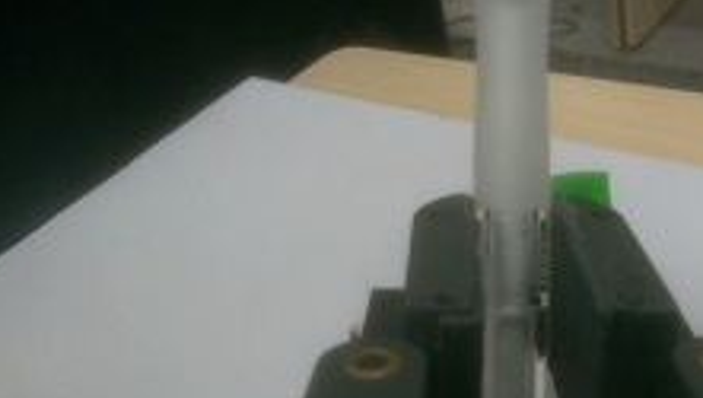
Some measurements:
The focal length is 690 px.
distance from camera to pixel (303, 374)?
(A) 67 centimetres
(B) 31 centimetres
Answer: (B) 31 centimetres
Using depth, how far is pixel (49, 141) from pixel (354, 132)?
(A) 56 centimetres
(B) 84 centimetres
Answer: (A) 56 centimetres
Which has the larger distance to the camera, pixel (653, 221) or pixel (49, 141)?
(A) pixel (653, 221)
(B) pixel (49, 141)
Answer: (B) pixel (49, 141)
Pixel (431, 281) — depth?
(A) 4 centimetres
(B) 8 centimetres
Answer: (B) 8 centimetres
